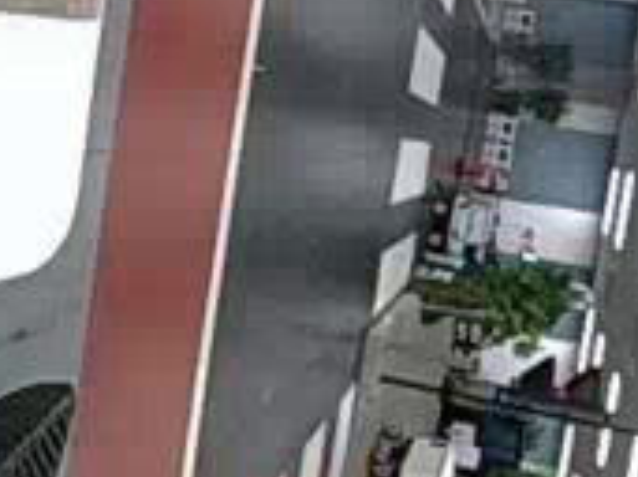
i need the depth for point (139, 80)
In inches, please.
88.9 inches
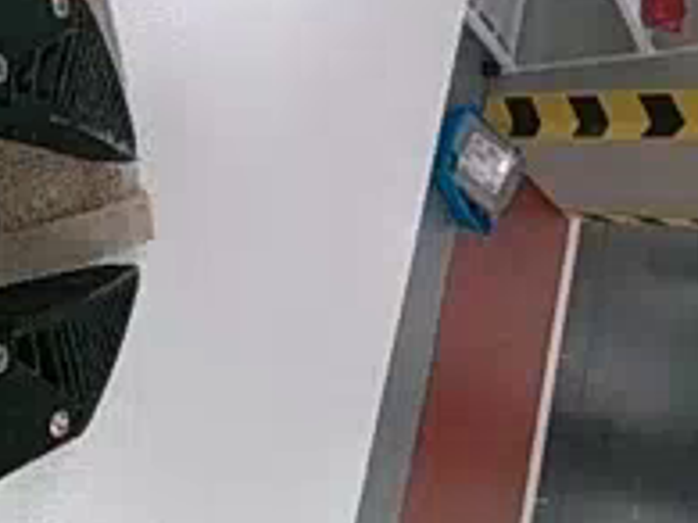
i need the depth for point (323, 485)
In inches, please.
12.1 inches
